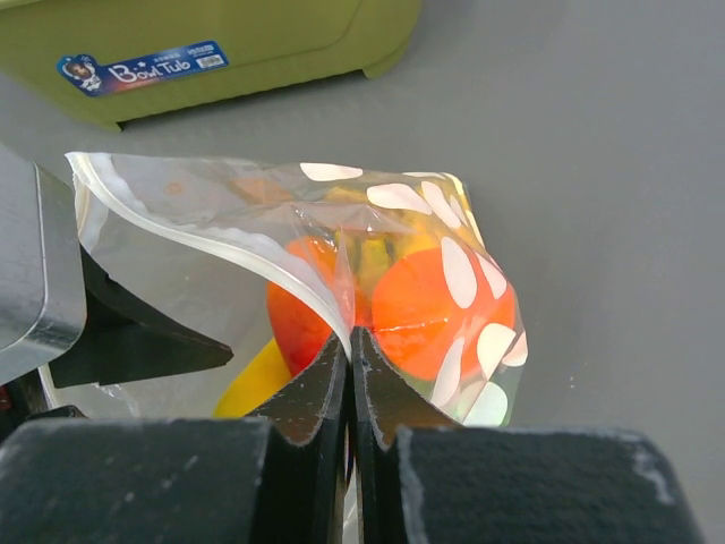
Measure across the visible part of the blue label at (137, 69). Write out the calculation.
True size ≈ 12.1 cm
Endpoints: (65, 77), (227, 60)
Size in the image = √((227 - 65)² + (77 - 60)²) = 163 px
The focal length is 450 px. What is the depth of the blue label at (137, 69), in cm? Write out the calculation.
Distance from the camera = focal length × true size / size in the image = 450 × 12.1 / 163 = 33.4 cm
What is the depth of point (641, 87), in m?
0.356
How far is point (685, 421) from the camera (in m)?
0.294
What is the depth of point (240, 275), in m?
0.315
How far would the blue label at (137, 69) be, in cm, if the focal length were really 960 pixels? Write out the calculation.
Distance from the camera = focal length × true size / size in the image = 960 × 12.1 / 163 = 71.3 cm
